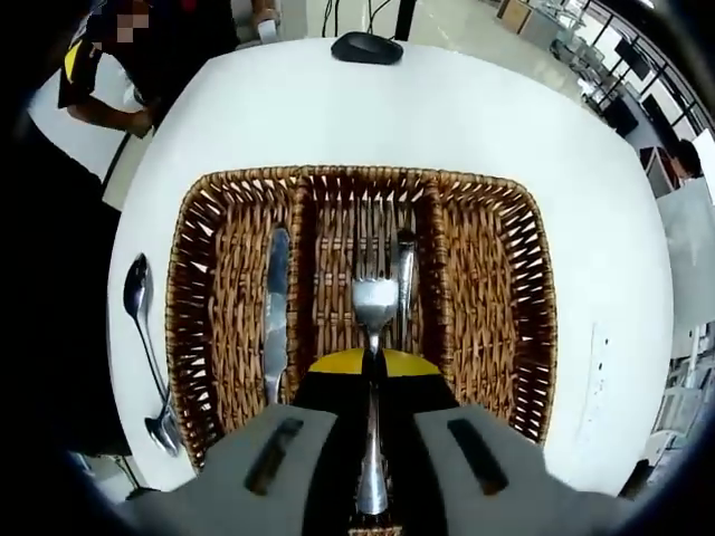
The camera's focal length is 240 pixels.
point (x=303, y=191) range from camera - 13 centimeters
point (x=267, y=246) depth from viewpoint - 17 centimeters
depth reading for point (x=396, y=240) - 17 centimeters
depth to point (x=255, y=281) - 16 centimeters
